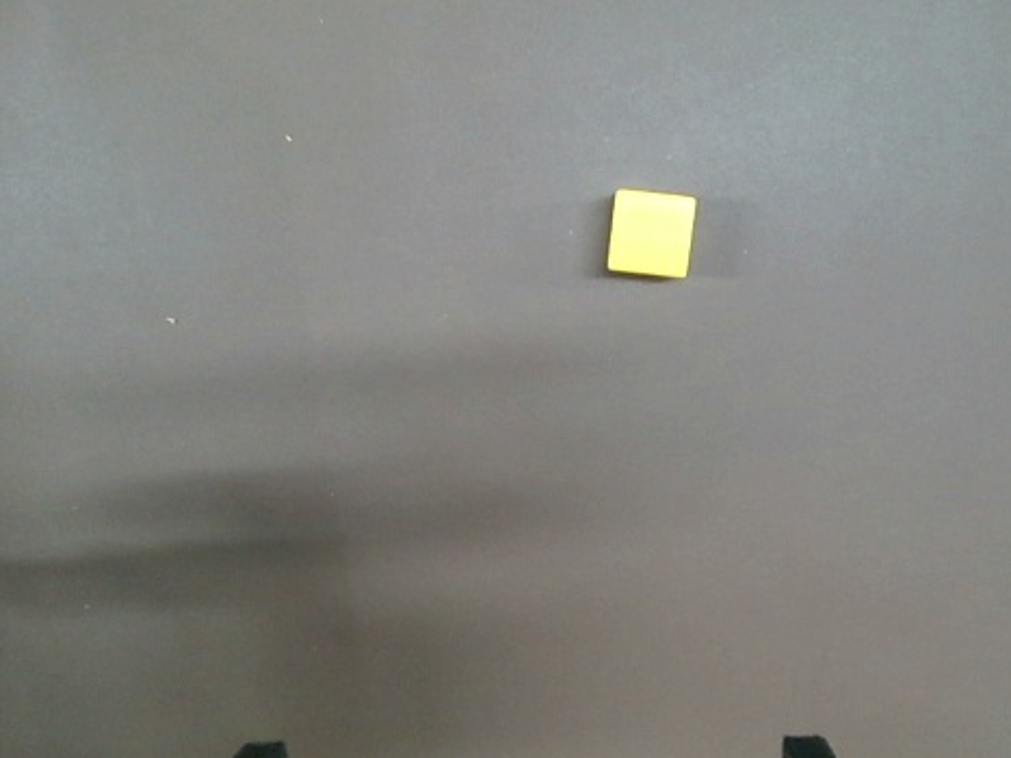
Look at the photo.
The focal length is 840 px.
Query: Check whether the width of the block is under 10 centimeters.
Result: yes
